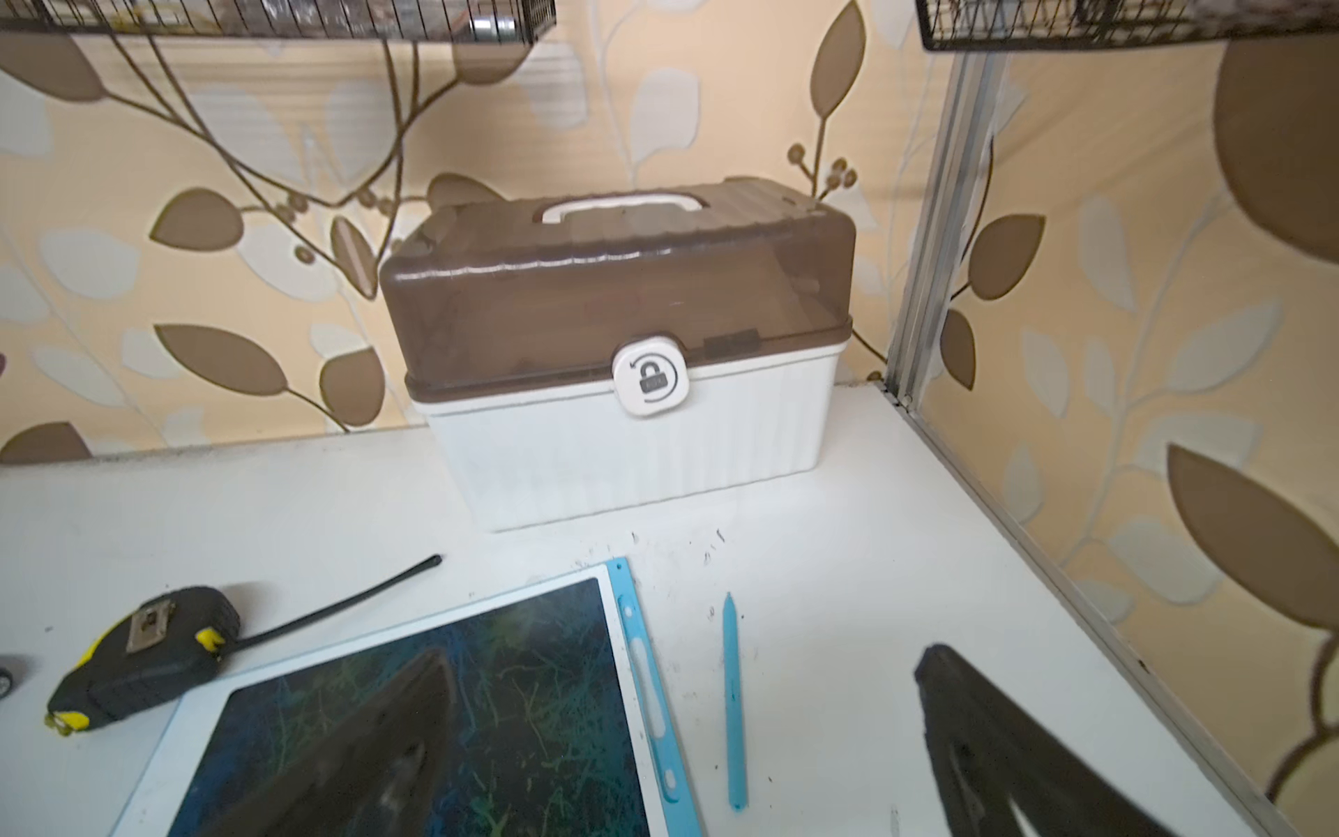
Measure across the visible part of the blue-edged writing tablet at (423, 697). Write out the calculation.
Real span ≈ 30.2 cm
Endpoints: (186, 697), (664, 697)
Apparent span = 664 - 186 = 478 px
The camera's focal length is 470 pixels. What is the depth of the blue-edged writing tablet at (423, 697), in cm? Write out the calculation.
Distance from the camera = focal length · real span / apparent span = 470 · 30.2 / 478 = 29.7 cm
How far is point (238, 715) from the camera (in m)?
0.28
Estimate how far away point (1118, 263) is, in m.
0.33
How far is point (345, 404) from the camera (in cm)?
52.7
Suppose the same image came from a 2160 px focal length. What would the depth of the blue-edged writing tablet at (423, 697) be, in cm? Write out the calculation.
Distance from the camera = focal length · real span / apparent span = 2160 · 30.2 / 478 = 136.5 cm
